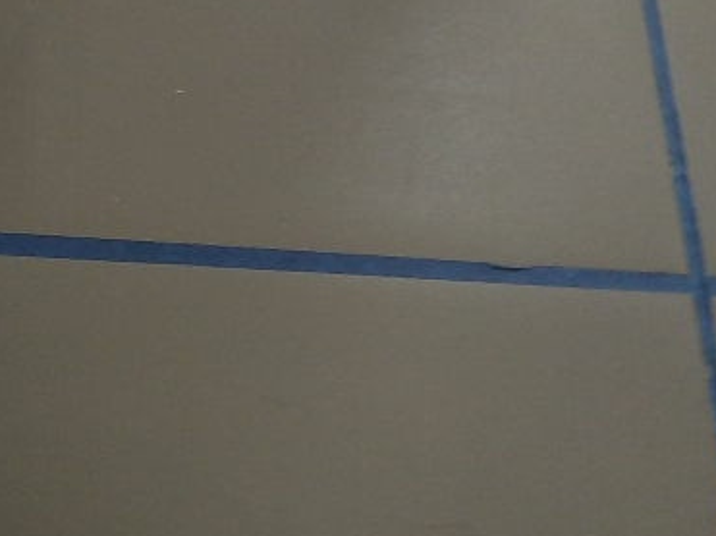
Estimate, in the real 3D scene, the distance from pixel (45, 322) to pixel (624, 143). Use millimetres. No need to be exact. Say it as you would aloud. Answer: Two hundred ninety-eight millimetres
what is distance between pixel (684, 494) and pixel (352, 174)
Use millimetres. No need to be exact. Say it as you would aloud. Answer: Two hundred ten millimetres
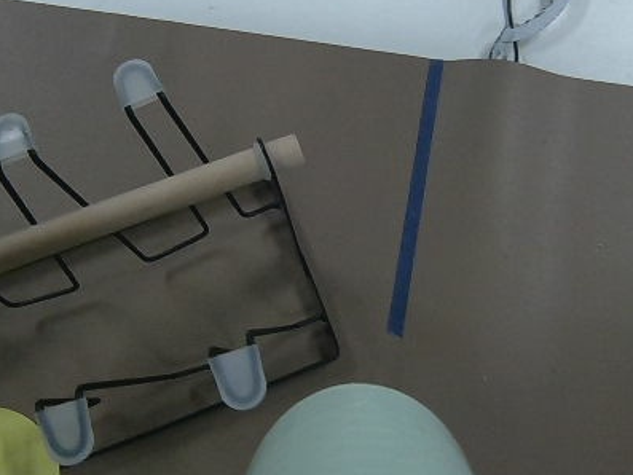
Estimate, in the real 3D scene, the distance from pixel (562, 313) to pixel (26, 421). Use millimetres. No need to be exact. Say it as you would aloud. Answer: Three hundred twenty millimetres
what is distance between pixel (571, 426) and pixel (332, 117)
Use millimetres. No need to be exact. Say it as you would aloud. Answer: Two hundred fifty-five millimetres
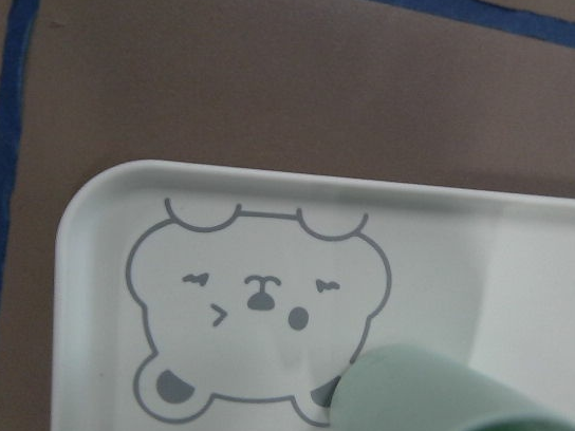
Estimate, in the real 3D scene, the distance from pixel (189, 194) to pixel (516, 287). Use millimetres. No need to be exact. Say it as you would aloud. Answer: One hundred thirty-nine millimetres
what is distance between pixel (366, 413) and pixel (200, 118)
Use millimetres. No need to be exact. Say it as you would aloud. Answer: One hundred twenty millimetres
